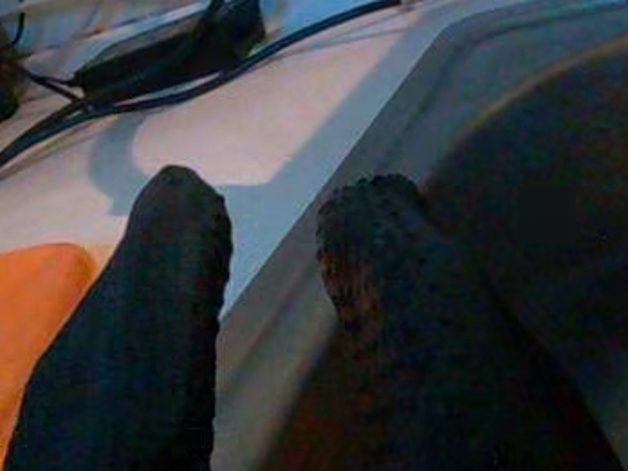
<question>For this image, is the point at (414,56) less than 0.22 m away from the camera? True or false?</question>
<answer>False.</answer>
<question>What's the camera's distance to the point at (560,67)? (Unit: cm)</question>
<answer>29.2</answer>
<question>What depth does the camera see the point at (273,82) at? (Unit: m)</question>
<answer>0.398</answer>
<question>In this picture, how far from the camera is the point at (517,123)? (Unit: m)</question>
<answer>0.286</answer>
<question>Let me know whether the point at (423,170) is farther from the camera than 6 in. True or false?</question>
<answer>True.</answer>
